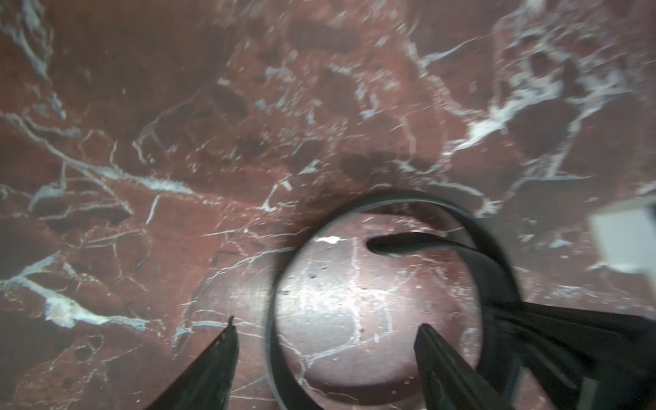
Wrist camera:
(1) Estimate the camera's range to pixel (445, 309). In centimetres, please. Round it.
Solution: About 22 cm.
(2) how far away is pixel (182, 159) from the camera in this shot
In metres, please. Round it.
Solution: About 0.16 m.
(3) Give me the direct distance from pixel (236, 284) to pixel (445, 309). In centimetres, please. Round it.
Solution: About 19 cm.
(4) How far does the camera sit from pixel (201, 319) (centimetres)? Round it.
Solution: About 18 cm.
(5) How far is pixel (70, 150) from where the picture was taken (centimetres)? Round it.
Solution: About 15 cm.
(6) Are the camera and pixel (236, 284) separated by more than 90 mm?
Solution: Yes.
